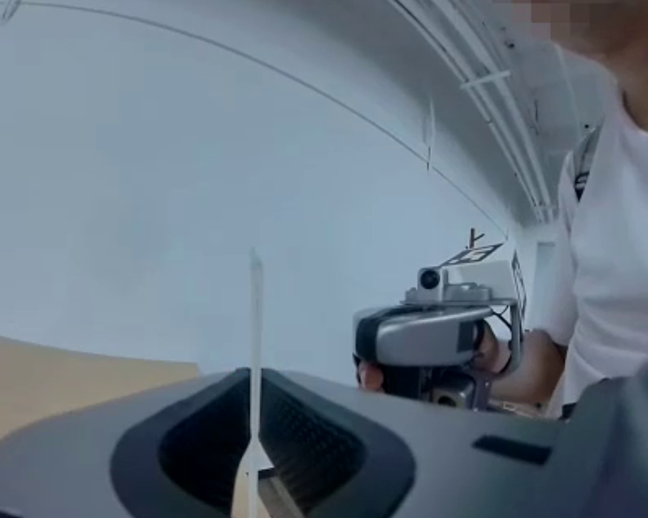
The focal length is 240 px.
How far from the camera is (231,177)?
89.9cm

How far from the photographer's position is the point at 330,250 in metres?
1.261

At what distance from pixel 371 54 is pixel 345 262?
4.621 ft

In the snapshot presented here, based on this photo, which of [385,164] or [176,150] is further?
[385,164]

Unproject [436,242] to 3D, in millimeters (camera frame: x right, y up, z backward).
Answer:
(880, 120, -1951)

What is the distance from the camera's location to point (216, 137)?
0.843 meters

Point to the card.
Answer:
[255, 351]

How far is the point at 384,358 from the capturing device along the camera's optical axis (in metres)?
0.139

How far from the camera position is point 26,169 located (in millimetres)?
399

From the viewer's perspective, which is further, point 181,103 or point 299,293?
point 299,293

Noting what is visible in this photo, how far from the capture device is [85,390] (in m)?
0.420

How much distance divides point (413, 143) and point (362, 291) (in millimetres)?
1105

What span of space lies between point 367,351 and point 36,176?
1.051 metres

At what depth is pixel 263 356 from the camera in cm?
107.6

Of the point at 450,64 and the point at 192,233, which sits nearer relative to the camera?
the point at 192,233

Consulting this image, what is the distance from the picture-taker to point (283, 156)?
3.430ft

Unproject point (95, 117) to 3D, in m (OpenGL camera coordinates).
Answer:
(-0.769, 0.514, -0.535)

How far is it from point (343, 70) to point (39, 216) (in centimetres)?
166.0
